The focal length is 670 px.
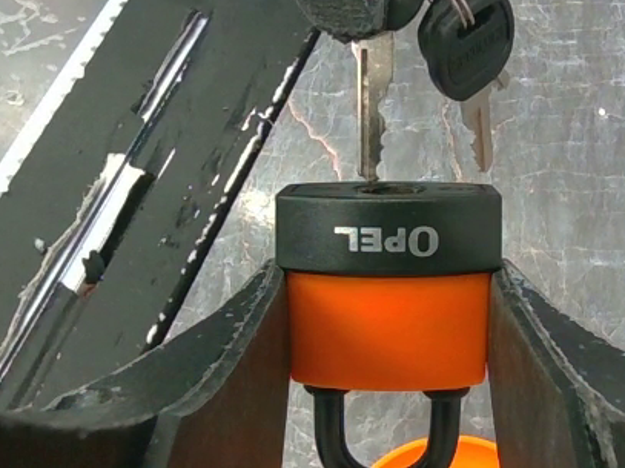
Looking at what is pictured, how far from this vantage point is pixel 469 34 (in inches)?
5.14

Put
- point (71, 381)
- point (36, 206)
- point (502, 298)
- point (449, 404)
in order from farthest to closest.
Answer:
point (36, 206) > point (71, 381) > point (449, 404) > point (502, 298)

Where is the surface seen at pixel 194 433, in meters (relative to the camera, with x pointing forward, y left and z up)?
(0.074, 0.012, -0.021)

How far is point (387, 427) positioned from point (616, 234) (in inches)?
5.49

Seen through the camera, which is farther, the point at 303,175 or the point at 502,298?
the point at 303,175

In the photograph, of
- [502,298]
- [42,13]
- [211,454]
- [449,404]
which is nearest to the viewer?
[211,454]

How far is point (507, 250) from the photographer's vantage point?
1.014 feet

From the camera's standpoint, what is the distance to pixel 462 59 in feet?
0.440

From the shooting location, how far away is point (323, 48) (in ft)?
1.209

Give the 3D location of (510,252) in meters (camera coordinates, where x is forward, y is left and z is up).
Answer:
(0.308, -0.095, -0.009)

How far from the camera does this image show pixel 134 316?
336 mm

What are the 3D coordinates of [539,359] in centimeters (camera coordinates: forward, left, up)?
(8.9, -3.1, -1.7)

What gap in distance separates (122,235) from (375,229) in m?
0.249

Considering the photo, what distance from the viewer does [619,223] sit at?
302 mm

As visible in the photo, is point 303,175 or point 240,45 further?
point 240,45

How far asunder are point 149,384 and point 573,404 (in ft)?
0.163

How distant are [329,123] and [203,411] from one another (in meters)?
0.287

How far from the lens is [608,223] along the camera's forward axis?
30.3 cm

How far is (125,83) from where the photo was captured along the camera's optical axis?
0.381 metres

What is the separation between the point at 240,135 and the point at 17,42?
0.154 m

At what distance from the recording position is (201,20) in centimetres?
38.6

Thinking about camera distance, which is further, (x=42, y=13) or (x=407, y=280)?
(x=42, y=13)
